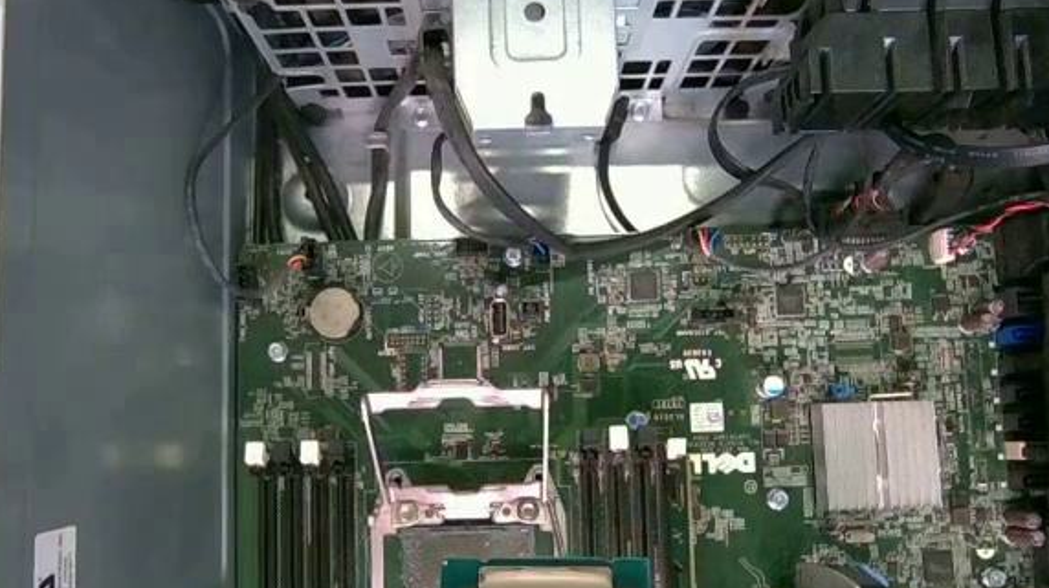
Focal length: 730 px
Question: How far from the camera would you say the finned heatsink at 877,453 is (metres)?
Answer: around 0.28 metres

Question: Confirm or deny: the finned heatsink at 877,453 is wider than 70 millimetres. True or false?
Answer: false

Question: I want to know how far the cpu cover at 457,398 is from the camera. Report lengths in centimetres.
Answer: around 29 centimetres

